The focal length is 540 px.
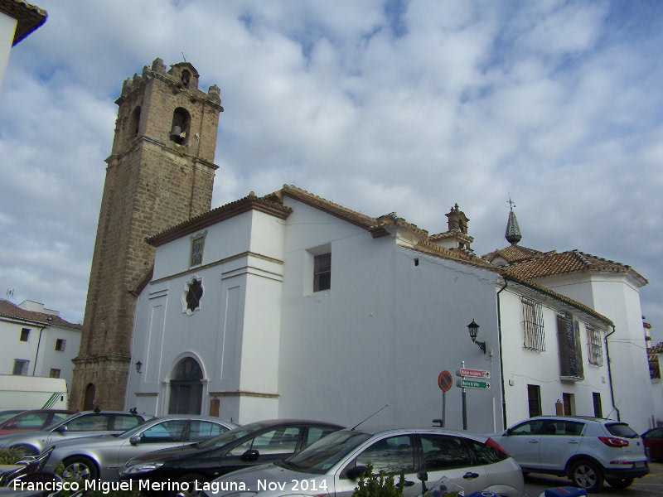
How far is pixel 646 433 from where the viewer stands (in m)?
16.0

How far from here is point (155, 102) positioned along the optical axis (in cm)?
2522

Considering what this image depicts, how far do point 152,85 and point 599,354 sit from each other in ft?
72.2

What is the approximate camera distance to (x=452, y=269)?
517 inches

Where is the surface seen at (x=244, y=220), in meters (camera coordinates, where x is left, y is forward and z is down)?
(2.79, 17.20, -0.89)

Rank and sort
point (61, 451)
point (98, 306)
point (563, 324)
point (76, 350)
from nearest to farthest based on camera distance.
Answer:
point (61, 451), point (563, 324), point (98, 306), point (76, 350)

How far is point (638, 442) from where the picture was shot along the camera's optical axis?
9.65 metres

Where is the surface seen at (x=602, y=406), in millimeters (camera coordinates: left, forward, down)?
(-8690, 17312, 5070)

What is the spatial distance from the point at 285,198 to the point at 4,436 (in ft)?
34.5

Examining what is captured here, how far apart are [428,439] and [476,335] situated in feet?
21.8

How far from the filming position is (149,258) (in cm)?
2348

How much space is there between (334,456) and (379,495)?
1.13m

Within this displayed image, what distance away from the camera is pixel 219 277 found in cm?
1741

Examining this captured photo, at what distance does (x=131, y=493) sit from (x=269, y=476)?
75.0 inches

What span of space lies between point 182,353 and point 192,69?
15948mm

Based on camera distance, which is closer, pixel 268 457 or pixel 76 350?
pixel 268 457

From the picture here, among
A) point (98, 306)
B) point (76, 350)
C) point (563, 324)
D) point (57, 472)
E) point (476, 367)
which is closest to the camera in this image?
point (57, 472)

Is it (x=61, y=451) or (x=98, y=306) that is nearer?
(x=61, y=451)

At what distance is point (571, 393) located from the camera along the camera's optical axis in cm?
1524

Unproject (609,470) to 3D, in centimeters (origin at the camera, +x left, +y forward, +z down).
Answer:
(-471, 913, 377)

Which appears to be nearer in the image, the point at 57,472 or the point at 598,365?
the point at 57,472

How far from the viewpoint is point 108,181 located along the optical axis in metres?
25.9

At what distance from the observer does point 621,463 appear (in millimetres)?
9102
